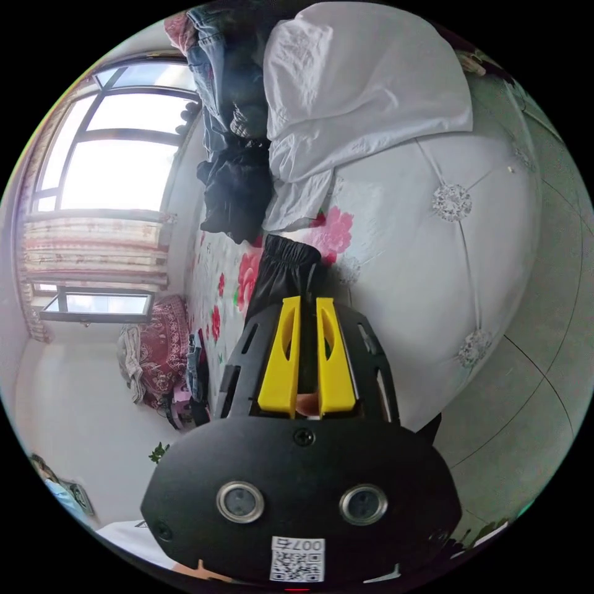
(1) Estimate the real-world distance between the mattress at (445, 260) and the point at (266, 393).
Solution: 14.1cm.
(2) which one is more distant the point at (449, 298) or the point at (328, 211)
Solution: The point at (328, 211).
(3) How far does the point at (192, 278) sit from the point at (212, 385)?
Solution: 98.1cm.
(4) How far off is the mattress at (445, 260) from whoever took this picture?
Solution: 9.7cm.
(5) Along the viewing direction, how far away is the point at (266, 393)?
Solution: 6.3cm.
